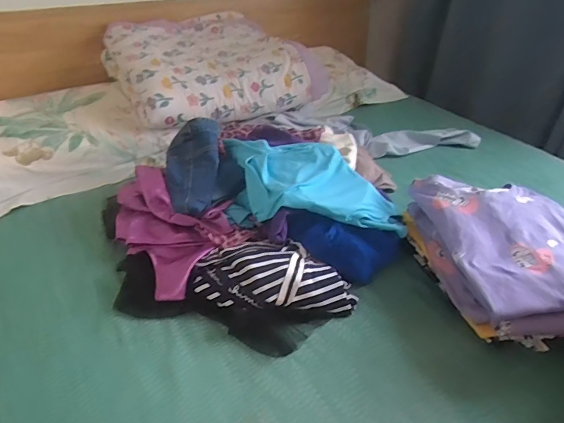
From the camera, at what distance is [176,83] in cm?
105.7

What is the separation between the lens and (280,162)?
0.835m

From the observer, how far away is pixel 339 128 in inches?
47.21

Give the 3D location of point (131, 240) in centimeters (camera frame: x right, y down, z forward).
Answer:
(-28.2, 5.5, 77.5)

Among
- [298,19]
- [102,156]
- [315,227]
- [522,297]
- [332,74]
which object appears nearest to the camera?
[522,297]

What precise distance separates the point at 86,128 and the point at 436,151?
95.0 centimetres

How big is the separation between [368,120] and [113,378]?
1.147 metres

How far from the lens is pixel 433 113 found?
4.547ft

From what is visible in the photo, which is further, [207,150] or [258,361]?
[207,150]

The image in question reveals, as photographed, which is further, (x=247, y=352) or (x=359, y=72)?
(x=359, y=72)

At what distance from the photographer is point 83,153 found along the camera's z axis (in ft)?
3.293

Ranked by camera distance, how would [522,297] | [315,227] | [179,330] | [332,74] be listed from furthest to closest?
[332,74] → [315,227] → [179,330] → [522,297]

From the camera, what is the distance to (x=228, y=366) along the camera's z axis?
612 millimetres

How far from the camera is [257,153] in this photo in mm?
867

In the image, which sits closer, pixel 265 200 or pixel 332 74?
pixel 265 200

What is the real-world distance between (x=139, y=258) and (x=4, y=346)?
0.242 metres

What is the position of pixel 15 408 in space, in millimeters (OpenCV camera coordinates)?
(-364, 269, 563)

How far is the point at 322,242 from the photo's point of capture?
2.477ft

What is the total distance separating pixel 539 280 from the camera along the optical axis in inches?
24.22

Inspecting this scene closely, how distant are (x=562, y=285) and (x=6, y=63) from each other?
4.644 ft

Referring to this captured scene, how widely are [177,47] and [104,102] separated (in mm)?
258

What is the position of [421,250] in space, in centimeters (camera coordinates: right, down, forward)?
(26.7, 7.5, 78.7)

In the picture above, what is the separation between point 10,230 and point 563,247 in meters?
1.032
